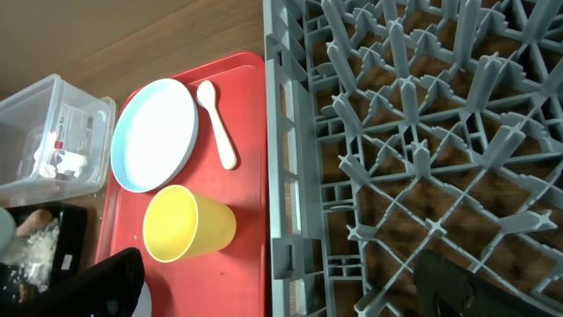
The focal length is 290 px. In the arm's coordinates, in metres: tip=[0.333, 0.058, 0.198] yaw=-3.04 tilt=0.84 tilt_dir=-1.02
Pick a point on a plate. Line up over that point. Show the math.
Plate: pixel (158, 132)
Where the gripper would land: (372, 253)
Gap right in the picture ≈ -0.315 m
Gap up in the picture ≈ 0.178 m
Picture right, in the arm's axes = (cos(yaw), sin(yaw)) = (cos(-3.04), sin(-3.04)) = (-0.995, -0.101)
Picture up, in the arm's axes = (-sin(yaw), cos(yaw)) = (0.101, -0.995)
Move = gap right · picture right + gap up · picture up = -0.315 · (-0.995, -0.101) + 0.178 · (0.101, -0.995) = (0.331, -0.145) m
Target = tip + move = (0.333, 0.058) + (0.331, -0.145) = (0.664, -0.087) m
Length of the move = √(0.331² + (-0.145)²) = 0.361 m
Lined up to begin with (within 0.02 m)? 0.361 ≥ 0.02, so no
